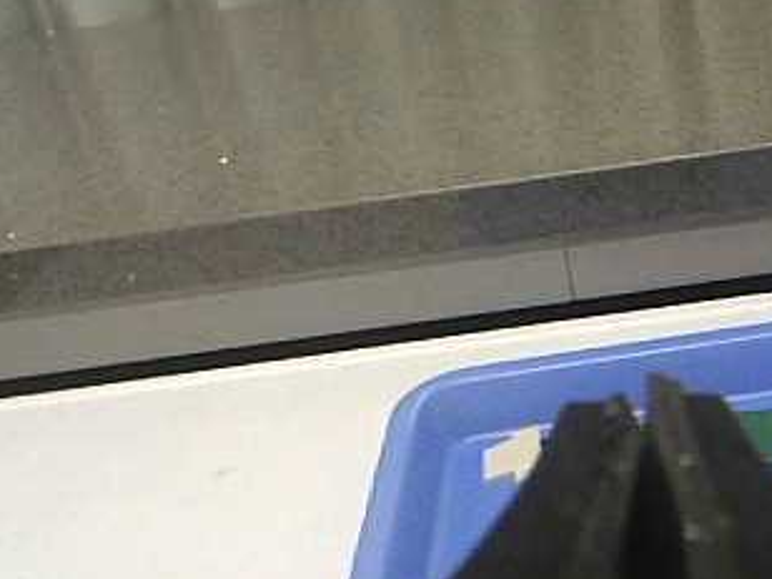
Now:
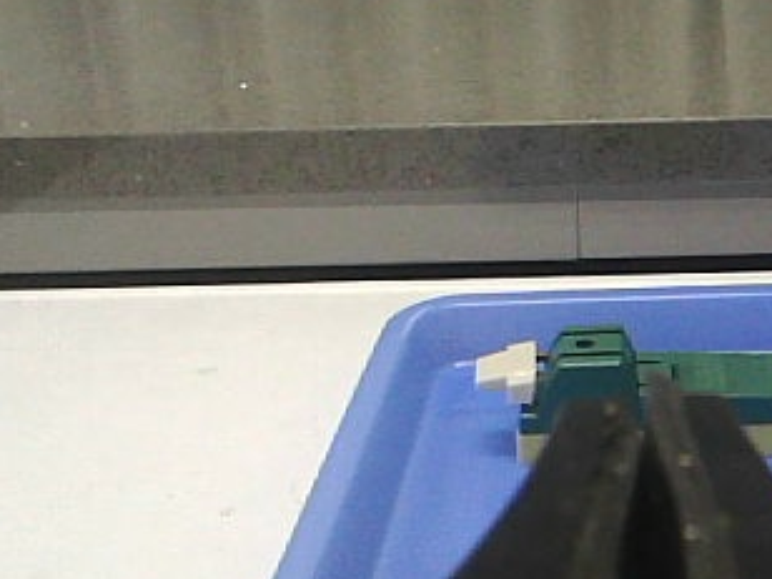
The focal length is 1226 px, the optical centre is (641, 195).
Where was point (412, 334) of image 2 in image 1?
[421, 415]
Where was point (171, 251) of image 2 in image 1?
[174, 340]
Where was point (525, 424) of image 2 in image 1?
hidden
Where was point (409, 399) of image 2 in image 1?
[424, 491]
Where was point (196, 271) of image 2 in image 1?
[202, 355]
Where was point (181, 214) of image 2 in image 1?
[179, 304]
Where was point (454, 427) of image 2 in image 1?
[471, 514]
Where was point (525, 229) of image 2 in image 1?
[518, 278]
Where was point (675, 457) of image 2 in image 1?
on the gripper
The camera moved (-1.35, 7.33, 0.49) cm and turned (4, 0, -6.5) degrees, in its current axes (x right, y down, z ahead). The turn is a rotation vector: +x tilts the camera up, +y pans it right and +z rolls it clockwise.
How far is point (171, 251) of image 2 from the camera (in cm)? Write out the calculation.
Same point in image 1: (174, 340)
Lens distortion: small
With the camera's turn undone = (174, 340) rotated by (-4, 0, 6.5) degrees = (151, 373)
Shift in y = 373 - 251 = 122 px
Pixels from centre = 373 - 195 = 178 px
Depth = (focal length · move down - pixels from centre · move ahead) / shift = (1226 · 7.33 - 178 · 0.49) / 122 = (8986.58 - 87.22) / 122 = 8899.36 / 122 = 72.9 cm
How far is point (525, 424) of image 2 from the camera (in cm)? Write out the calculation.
Same point in image 1: hidden, so can't triangulate
Depth ≈ 52.3 cm
